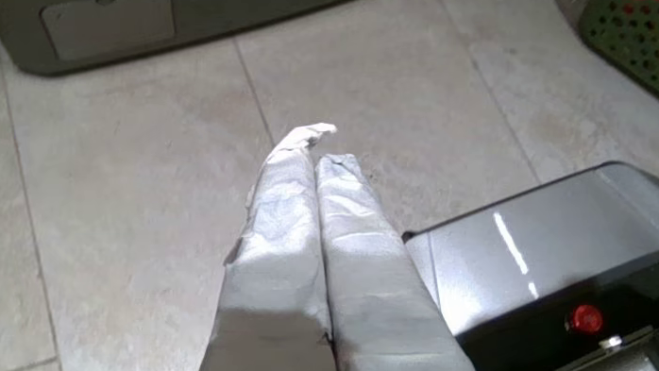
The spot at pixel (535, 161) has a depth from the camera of 90 centimeters.
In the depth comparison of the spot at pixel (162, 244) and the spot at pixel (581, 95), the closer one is the spot at pixel (162, 244).
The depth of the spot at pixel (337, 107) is 87 centimeters.
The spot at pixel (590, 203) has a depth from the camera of 58 centimeters.
